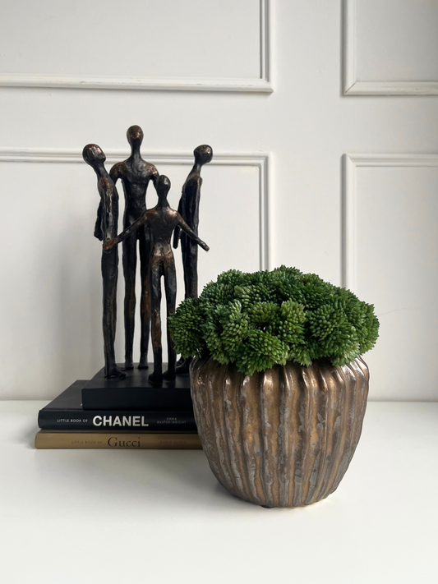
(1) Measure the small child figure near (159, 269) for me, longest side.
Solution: 8.6 inches.
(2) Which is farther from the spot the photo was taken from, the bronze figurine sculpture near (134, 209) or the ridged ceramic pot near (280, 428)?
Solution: The bronze figurine sculpture.
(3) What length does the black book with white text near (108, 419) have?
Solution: 6.6 inches.
